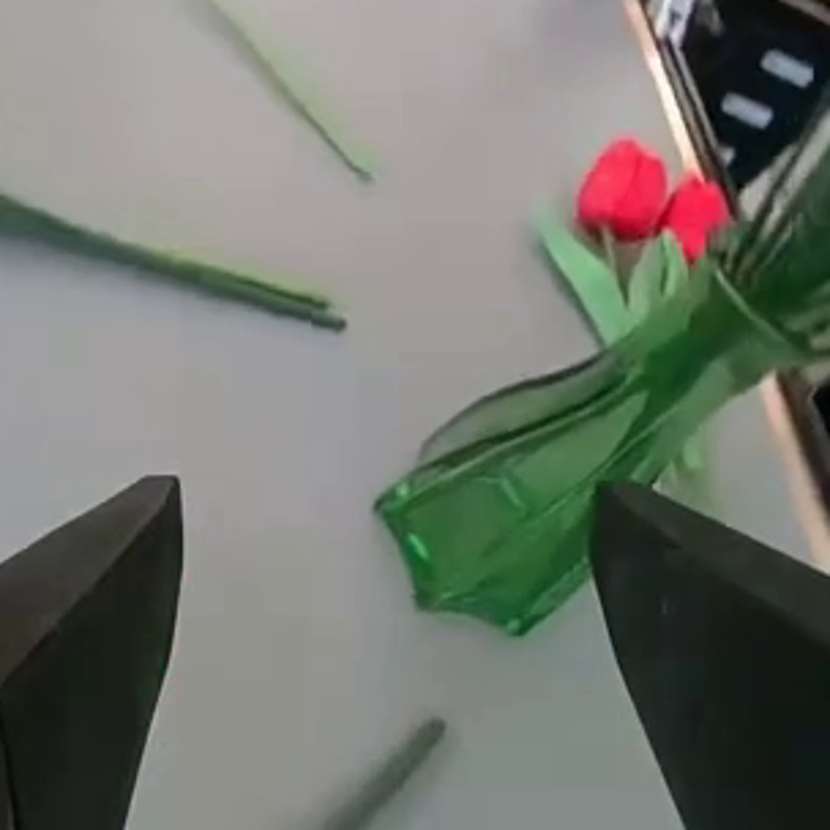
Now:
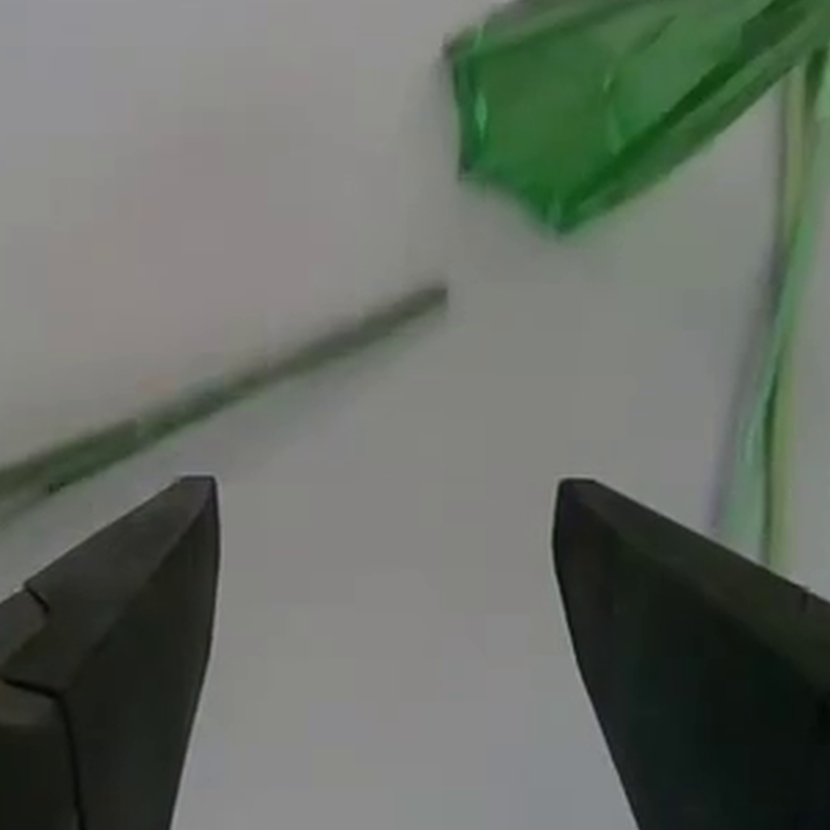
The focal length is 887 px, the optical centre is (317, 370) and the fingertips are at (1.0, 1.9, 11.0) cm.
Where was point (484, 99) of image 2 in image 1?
[417, 534]
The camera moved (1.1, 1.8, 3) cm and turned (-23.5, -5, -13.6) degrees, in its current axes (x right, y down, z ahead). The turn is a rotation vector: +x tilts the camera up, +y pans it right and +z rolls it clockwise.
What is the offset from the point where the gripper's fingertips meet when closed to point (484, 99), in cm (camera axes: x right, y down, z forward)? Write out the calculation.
Match in image 1: (417, 534)
Lens distortion: small
Without the rotation = (417, 534) rotated by (23.5, 5, 13.6) degrees = (499, 197)
Parallax in y = 197 − 99 = 98 px
Pixels from centre = 197 − 370 = -173 px
Depth = (focal length × move down − pixels from centre × move ahead) / parallax = (887 × 1.8 − (-173) × 3) / 98 = (1596.6 − (-519)) / 98 = 2115.6 / 98 = 21.6 cm
Right of the camera = (x − centre x) × depth / focal length = (484 − 317) × 21.6 / 887 = 4.1 cm
Down from the camera = (y − centre y) × depth / focal length = (99 − 370) × 21.6 / 887 = -6.6 cm
Offset = (right, down, depth) − fingertips = (4.1, -6.6, 21.6) − (1.0, 1.9, 11.0) = (3.1, -8.5, 10.6) cm
Would the fingertips close on that exact spot? no
